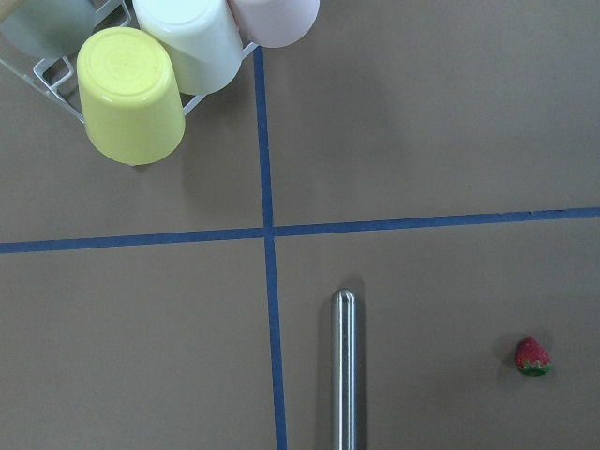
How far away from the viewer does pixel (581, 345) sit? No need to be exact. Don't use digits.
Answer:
Forty-three centimetres
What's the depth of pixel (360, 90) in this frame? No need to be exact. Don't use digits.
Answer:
Forty-four centimetres
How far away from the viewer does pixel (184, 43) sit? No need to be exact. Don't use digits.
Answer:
Twenty-nine centimetres
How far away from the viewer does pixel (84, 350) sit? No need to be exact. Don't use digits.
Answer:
Forty-one centimetres
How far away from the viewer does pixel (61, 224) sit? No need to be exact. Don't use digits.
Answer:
Forty-two centimetres
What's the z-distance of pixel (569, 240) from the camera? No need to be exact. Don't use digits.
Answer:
Forty-four centimetres
